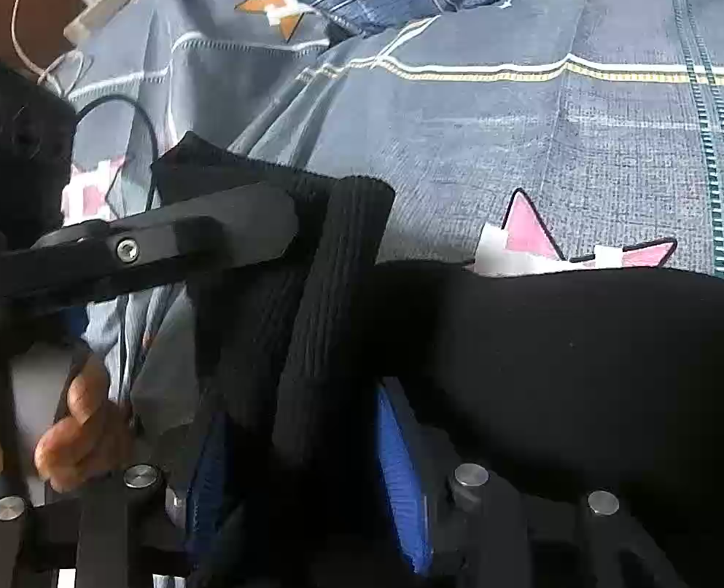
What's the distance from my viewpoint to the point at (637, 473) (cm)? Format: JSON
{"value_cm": 9.3}
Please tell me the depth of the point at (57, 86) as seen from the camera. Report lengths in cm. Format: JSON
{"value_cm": 34.8}
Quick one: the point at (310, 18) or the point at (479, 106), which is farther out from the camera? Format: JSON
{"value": "point at (310, 18)"}
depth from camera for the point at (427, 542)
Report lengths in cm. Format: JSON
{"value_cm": 6.7}
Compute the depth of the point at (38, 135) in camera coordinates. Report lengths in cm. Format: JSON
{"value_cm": 13.9}
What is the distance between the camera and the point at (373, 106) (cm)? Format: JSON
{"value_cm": 27.0}
